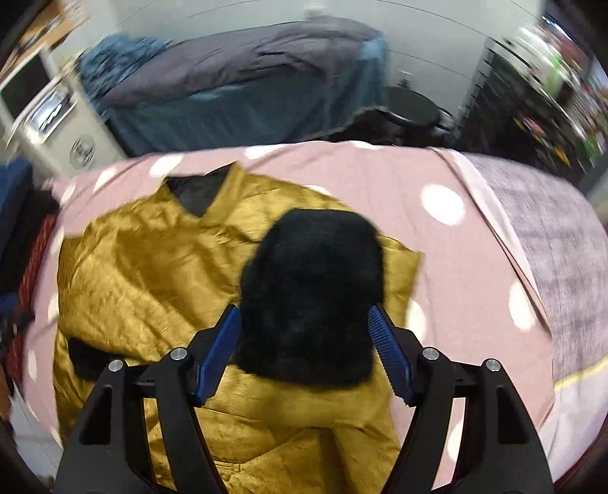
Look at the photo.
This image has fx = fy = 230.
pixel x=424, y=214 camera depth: 10.6 in
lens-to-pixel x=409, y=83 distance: 37.1 in
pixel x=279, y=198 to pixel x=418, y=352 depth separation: 8.2 in
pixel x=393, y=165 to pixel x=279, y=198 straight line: 6.9 in
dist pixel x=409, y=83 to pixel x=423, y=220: 46.3 in
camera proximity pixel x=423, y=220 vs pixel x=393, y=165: Pixel x=423, y=220
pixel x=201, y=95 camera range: 29.2 in
